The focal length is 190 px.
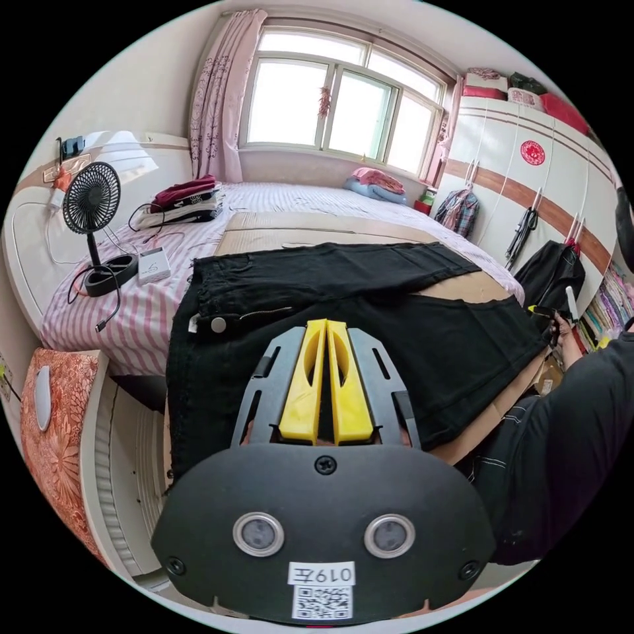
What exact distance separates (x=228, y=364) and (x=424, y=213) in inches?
149.69

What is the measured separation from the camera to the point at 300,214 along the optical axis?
92.4cm

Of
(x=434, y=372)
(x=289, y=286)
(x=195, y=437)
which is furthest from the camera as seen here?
(x=289, y=286)

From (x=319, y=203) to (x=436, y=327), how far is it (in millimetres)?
1406

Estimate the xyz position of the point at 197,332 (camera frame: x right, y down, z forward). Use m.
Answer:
(-0.215, 0.020, 0.281)

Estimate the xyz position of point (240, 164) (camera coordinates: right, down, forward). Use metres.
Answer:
(-1.085, -2.092, 1.817)

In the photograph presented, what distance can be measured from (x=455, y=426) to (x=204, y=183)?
140.0cm

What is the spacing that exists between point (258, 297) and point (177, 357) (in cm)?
19.0

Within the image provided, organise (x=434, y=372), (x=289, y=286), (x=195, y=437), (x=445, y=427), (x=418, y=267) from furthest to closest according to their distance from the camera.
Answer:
1. (x=418, y=267)
2. (x=289, y=286)
3. (x=434, y=372)
4. (x=445, y=427)
5. (x=195, y=437)

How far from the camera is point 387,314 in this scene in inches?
15.86

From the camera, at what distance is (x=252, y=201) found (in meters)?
1.188

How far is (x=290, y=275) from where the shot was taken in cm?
45.3

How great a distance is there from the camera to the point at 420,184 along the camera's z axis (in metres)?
2.585

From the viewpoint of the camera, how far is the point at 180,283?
0.418 meters

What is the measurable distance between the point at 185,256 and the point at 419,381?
774 mm

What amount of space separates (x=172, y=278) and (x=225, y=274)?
198 mm

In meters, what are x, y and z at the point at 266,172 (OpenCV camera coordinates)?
(-0.758, -2.046, 2.000)

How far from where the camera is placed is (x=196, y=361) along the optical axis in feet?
0.808

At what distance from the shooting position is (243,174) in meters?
1.912

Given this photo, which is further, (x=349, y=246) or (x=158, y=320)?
(x=349, y=246)

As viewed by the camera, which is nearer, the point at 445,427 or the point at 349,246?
the point at 445,427

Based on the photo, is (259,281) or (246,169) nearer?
(259,281)

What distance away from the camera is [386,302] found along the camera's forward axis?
431 millimetres
